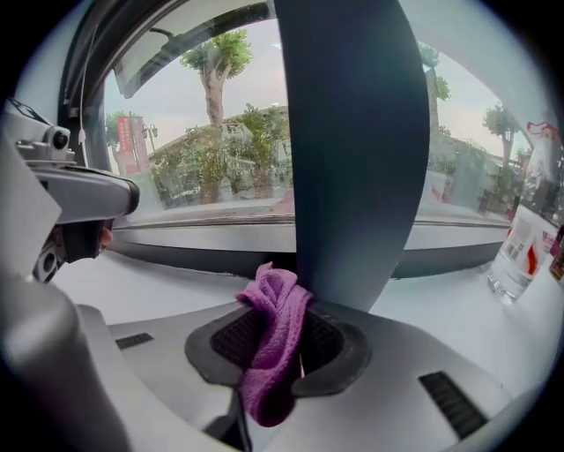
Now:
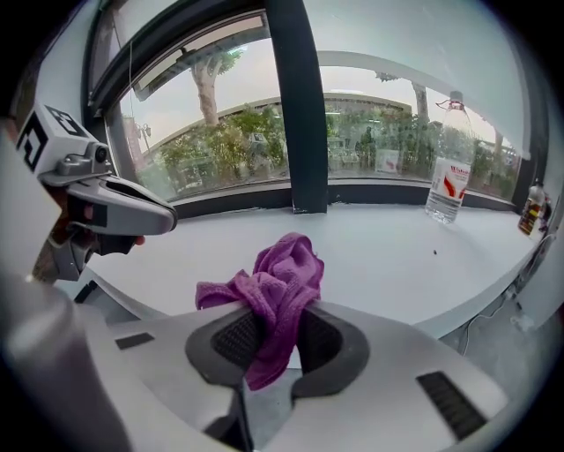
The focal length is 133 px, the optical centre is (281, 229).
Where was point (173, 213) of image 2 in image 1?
moved
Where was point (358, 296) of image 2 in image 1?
out of view
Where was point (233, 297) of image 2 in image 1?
on the gripper
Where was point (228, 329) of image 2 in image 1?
on the gripper
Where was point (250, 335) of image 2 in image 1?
on the gripper
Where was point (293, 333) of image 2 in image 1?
on the gripper
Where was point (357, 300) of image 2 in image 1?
out of view
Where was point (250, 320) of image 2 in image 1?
on the gripper
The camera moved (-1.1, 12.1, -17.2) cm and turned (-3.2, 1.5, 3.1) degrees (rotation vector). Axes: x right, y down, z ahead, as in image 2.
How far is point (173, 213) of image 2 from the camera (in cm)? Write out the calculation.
Match in image 1: it moved, so can't triangulate
Estimated depth ≈ 10.7 cm
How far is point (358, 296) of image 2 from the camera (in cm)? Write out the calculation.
Match in image 1: out of view, so can't triangulate
Estimated depth ≈ 13.8 cm
